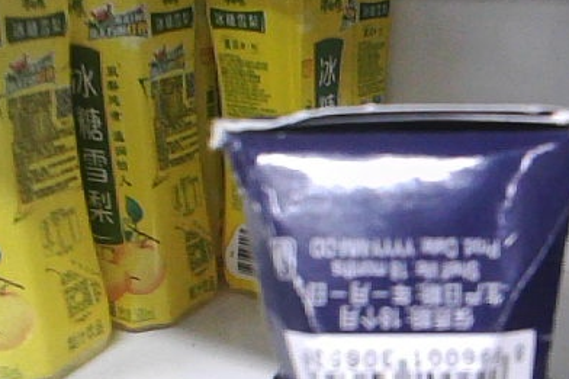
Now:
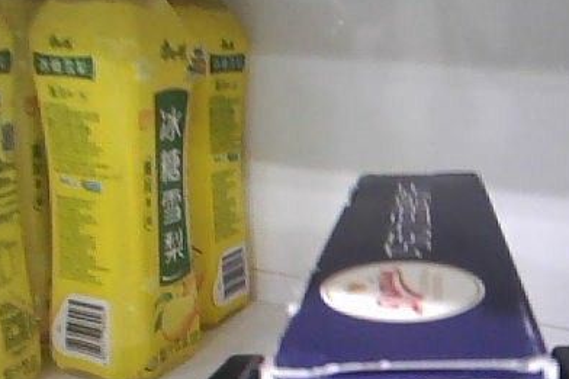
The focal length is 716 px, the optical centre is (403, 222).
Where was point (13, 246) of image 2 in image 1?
[195, 181]
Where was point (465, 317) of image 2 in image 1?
moved
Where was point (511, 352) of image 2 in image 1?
moved
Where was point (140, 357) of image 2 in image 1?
hidden
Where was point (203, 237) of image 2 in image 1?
hidden
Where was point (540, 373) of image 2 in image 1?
moved
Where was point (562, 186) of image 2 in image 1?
out of view
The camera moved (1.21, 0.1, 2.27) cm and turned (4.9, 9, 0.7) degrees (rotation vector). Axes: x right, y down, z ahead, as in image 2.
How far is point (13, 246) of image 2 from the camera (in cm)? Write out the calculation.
In image 1: (195, 181)
Lens distortion: small
With the camera's turn undone = (195, 181) rotated by (-4.9, -9, -0.7) degrees = (66, 245)
Disparity in x = 66 − 13 = 53 px
Pixels from centre = 66 − 403 = -337 px
Depth = (focal length × move right − pixels from centre × move ahead) / disparity = (716 × 1.21 − (-337) × 2.27) / 53 = (866.36 − (-764.99)) / 53 = 1631.35 / 53 = 30.8 cm
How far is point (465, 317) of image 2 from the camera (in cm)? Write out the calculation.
In image 1: it moved, so can't triangulate
Depth ≈ 12.4 cm
